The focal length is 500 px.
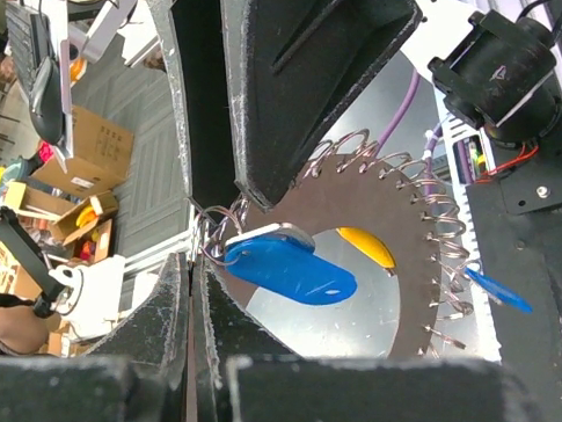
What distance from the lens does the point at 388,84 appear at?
698 mm

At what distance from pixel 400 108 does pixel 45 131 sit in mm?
439

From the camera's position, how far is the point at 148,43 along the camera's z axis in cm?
129.1

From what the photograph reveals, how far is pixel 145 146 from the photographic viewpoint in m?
2.97

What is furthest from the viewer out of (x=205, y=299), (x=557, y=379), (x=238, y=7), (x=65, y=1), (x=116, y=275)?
(x=116, y=275)

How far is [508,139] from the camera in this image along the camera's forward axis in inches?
20.90

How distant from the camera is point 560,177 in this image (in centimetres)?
50.4

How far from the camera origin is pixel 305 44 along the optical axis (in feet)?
0.48

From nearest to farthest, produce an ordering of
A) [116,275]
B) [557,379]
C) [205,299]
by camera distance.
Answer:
[205,299], [557,379], [116,275]

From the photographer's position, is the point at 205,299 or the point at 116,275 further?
the point at 116,275

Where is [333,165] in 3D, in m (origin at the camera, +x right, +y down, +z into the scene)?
(0.017, -0.016, 0.176)

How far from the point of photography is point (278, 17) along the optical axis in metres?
0.14

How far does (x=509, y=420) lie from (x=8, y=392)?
0.03 m

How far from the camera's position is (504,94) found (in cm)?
44.7

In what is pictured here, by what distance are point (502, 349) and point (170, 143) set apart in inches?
97.23

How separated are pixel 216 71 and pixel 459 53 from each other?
0.36 metres

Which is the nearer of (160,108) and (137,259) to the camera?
(137,259)

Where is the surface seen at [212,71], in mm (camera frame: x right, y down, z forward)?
(-21, -43, 153)

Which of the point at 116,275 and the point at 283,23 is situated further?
the point at 116,275

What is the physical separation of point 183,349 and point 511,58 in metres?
0.43

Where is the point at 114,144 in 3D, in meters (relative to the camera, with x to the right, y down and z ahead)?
(-1.048, -0.419, 3.014)

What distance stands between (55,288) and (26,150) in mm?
3979

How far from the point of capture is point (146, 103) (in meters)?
3.20
